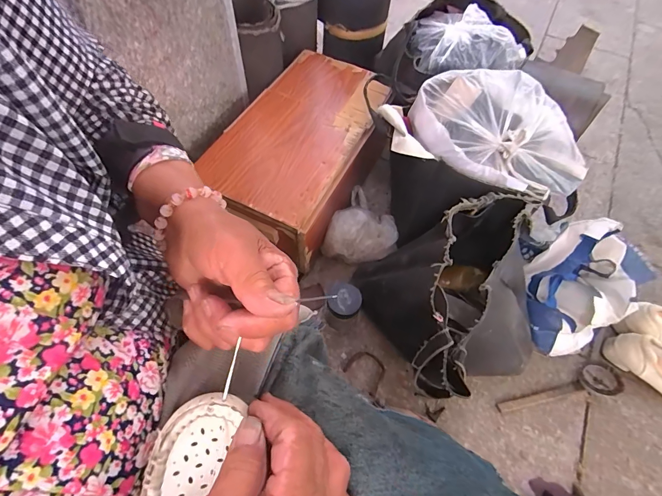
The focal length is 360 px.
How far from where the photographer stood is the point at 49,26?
0.229m

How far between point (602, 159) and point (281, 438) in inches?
44.82

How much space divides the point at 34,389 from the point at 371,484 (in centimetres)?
19.0

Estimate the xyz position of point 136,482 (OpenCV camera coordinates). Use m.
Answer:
(-0.115, 0.138, 0.213)

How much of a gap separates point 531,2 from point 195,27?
57.93 inches

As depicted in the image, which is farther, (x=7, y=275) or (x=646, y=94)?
(x=646, y=94)

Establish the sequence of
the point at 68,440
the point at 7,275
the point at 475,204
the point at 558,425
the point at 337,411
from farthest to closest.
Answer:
the point at 558,425
the point at 475,204
the point at 337,411
the point at 68,440
the point at 7,275

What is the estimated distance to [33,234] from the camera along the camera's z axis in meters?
0.163

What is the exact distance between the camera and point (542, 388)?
26.13 inches

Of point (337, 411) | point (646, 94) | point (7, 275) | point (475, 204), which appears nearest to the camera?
point (7, 275)

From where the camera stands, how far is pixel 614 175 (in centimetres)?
94.2

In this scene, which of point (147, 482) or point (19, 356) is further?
point (147, 482)

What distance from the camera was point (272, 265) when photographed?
0.752 feet

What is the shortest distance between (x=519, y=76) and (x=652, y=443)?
0.672m

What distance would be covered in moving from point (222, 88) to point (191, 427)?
2.169ft

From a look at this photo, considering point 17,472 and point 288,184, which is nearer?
point 17,472

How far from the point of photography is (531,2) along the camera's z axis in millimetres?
1442

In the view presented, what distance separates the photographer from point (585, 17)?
1.262m

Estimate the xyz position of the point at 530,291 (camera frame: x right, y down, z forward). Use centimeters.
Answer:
(34.2, 7.5, 61.9)

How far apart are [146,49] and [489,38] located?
61.9 centimetres

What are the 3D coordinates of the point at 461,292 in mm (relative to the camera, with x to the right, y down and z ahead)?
(245, 84, 675)

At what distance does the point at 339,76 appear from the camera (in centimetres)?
82.1

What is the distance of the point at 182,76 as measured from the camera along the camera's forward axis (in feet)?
2.028
